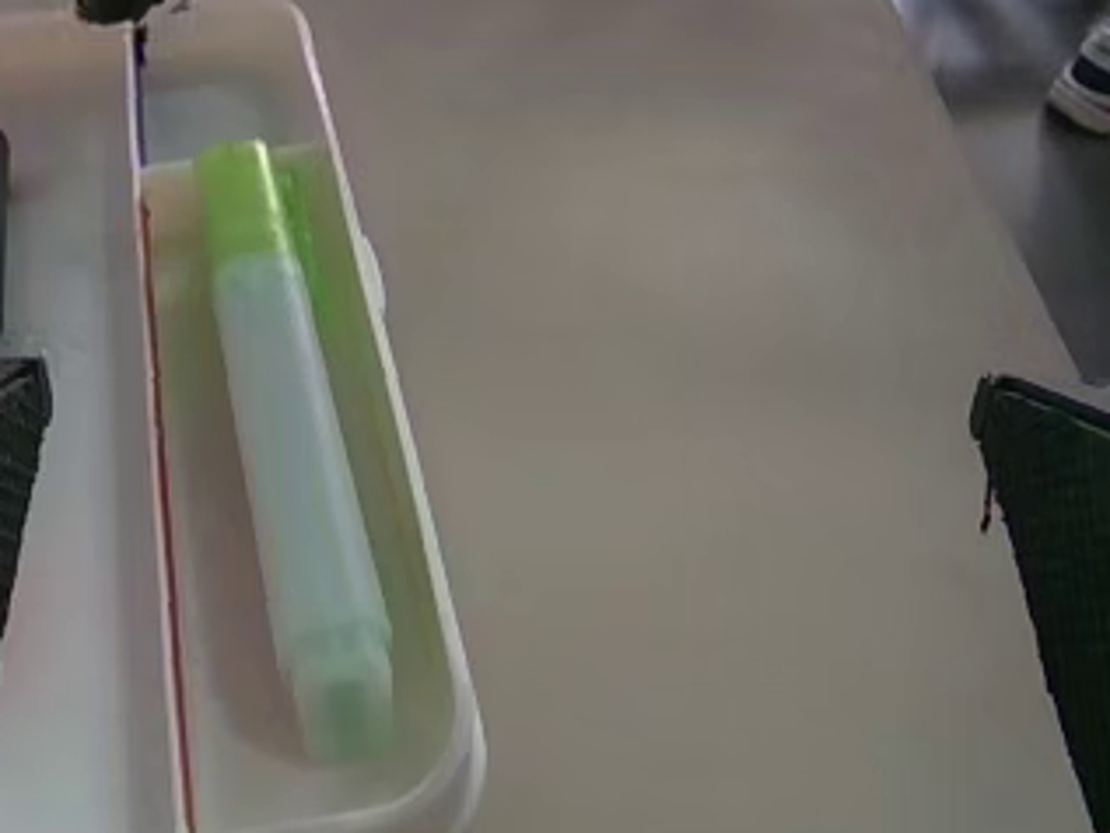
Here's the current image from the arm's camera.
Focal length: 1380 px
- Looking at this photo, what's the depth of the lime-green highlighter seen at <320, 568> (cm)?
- 21.0 cm
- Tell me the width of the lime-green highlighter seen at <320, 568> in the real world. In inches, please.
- 0.7 in
